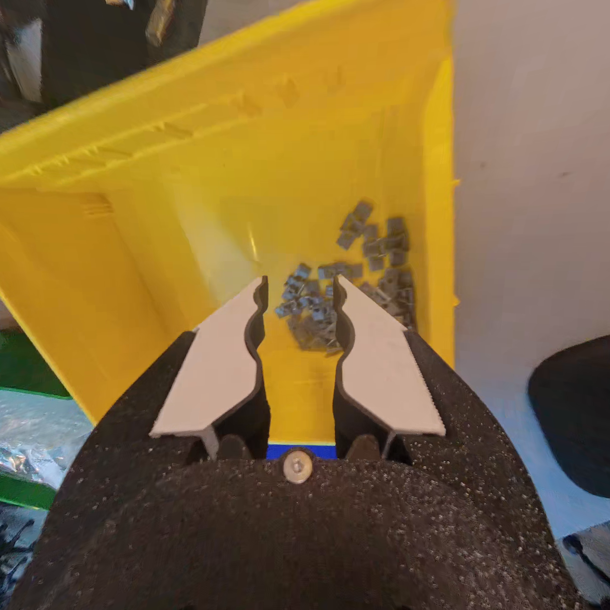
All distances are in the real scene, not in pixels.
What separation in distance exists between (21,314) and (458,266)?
325 mm

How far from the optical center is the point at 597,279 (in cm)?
19.2

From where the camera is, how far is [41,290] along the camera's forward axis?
18.9 cm

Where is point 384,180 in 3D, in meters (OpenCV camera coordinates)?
(0.059, -0.093, 0.190)

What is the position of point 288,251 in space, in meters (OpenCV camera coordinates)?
(-0.014, -0.047, 0.227)

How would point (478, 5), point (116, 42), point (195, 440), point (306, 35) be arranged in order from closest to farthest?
1. point (195, 440)
2. point (306, 35)
3. point (478, 5)
4. point (116, 42)

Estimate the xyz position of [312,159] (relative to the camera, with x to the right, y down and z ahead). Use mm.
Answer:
(6, -110, 194)

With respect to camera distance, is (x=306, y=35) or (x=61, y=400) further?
(x=61, y=400)

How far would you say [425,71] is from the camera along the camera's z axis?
129mm

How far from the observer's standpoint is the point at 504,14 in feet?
0.484

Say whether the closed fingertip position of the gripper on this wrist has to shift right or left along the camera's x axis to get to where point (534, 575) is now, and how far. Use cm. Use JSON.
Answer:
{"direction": "right", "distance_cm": 3.7}

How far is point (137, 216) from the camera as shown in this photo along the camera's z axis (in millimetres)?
240

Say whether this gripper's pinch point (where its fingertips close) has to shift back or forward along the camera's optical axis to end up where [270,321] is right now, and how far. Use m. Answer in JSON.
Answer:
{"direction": "forward", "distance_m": 0.107}

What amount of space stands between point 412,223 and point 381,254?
0.113 ft

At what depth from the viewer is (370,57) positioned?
0.114 m

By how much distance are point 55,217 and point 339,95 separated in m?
0.228

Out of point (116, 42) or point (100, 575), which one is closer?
point (100, 575)

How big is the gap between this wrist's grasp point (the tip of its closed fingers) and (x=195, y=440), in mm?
106

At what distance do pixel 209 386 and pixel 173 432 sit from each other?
0.047 feet

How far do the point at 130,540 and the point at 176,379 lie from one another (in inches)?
1.50

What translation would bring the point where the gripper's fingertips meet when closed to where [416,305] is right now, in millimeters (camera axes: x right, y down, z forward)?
(92, 15, 58)

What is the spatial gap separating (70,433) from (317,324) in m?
0.219

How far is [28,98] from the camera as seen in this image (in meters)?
0.217

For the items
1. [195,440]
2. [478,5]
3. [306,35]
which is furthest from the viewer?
[478,5]

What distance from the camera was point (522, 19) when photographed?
0.482ft

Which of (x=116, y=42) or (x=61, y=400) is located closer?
(x=116, y=42)

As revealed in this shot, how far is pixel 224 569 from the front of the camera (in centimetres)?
4.0
